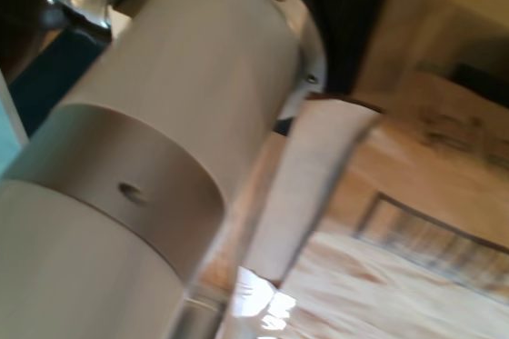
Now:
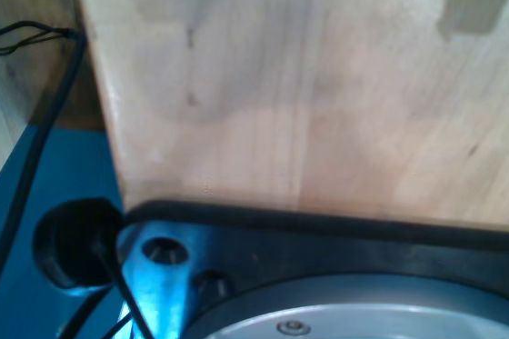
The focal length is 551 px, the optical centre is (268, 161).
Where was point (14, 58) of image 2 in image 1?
out of view
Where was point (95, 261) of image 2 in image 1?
out of view
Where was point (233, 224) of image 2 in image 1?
out of view
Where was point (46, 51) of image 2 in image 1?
out of view
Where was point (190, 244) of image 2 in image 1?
out of view
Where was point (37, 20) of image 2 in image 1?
out of view
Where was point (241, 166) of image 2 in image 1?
out of view
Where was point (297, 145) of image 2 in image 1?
out of view
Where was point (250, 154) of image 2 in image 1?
out of view
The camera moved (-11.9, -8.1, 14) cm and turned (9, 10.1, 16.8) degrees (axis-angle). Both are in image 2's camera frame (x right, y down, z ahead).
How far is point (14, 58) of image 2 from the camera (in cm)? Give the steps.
Same point in image 1: out of view, so can't triangulate
Estimated depth ~ 108.4 cm
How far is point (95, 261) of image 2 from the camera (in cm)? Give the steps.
Same point in image 1: out of view, so can't triangulate
Estimated depth ~ 14.7 cm
